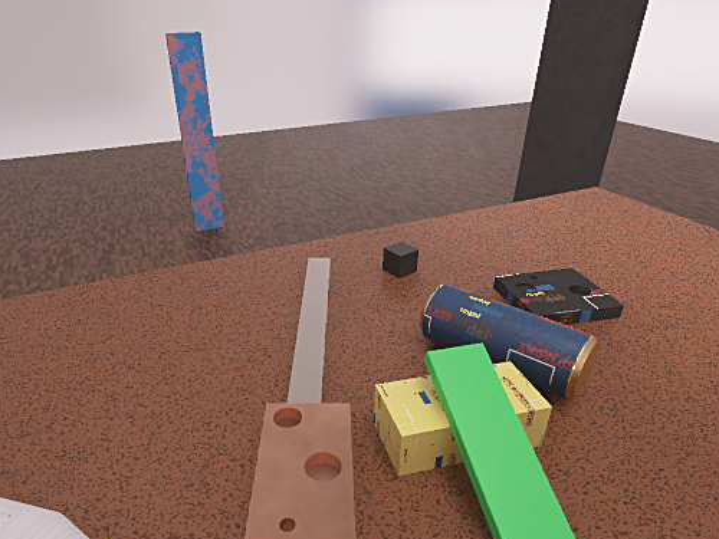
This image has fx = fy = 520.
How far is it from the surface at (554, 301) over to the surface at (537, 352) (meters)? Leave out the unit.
0.138
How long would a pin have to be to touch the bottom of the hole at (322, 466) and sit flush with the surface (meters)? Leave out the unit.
0.010
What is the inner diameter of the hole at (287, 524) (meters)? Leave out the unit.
0.009
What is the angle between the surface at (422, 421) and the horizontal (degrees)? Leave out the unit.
0
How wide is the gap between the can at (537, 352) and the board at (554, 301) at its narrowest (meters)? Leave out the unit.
0.045
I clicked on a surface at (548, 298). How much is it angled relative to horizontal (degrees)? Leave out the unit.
0
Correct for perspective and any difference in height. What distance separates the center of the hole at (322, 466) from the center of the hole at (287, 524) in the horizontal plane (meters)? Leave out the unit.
0.045
